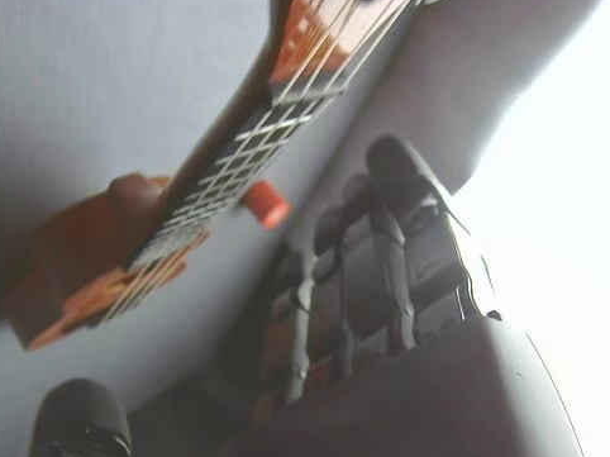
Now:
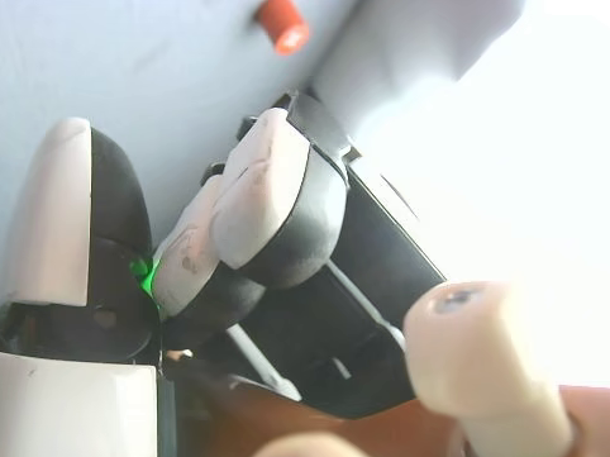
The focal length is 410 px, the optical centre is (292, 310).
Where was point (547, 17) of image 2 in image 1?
[486, 175]
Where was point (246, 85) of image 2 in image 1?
[233, 254]
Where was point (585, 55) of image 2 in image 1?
[524, 198]
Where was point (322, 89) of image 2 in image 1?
[296, 245]
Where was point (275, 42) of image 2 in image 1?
[261, 219]
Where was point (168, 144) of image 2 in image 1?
[163, 313]
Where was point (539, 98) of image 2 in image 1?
[493, 234]
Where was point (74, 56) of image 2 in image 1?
hidden
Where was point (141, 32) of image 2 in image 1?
hidden
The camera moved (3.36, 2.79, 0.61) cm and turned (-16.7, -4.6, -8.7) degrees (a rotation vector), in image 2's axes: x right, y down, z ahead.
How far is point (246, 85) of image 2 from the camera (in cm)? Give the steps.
Same point in image 1: (233, 254)
Lens distortion: small
With the camera's turn undone = (233, 254) rotated by (16.7, 4.6, 8.7) degrees = (282, 118)
Shift in x = 282 - 246 = 36 px
Pixels from centre = 282 - 292 = -10 px
Depth = (focal length * move right - pixels from centre * move ahead) / shift = (410 * 3.36 - (-10) * 0.61) / 36 = (1377.6 - (-6.1)) / 36 = 1383.7 / 36 = 38.4 cm
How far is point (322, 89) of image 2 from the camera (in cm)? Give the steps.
Same point in image 1: (296, 245)
Lens distortion: small
With the camera's turn undone = (296, 245) rotated by (16.7, 4.6, 8.7) degrees = (352, 117)
Shift in x = 352 - 322 = 30 px
Pixels from centre = 352 - 292 = 60 px
Depth = (focal length * move right - pixels from centre * move ahead) / shift = (410 * 3.36 - 60 * 0.61) / 30 = (1377.6 - 36.6) / 30 = 1341 / 30 = 44.7 cm
